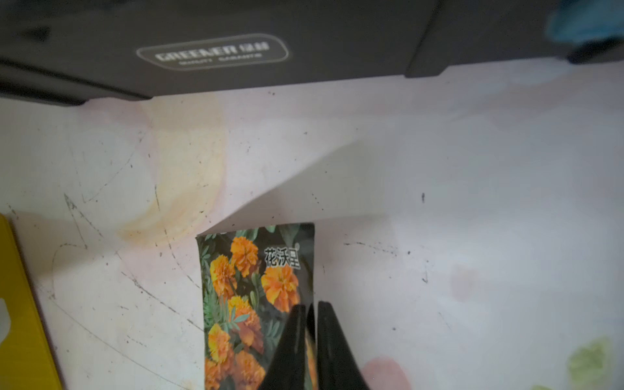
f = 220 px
(1) need distance the surface at (225, 329) to the surface at (258, 171)
Round it.
Solution: 0.10 m
(2) Which one's nearer, the surface at (171, 281) or the surface at (566, 323)?
Solution: The surface at (566, 323) sits closer.
(3) does the surface at (461, 30) exceed 0.2 m in distance from the camera
Answer yes or no.
Solution: No
(4) For the log: distance between the surface at (461, 30) and the surface at (566, 323)? Round it.
Solution: It comes to 0.14 m.
(5) What is the distance between the surface at (171, 281) and the surface at (393, 111), measured point to point? Round it.
Solution: Straight line: 0.20 m.
(6) For this image, is the camera closer to the surface at (118, 263) or not, when compared with the surface at (258, 171)? Answer yes or no.
Solution: No
(7) The surface at (393, 111) is how far from the camera? Round it.
Solution: About 0.12 m from the camera.
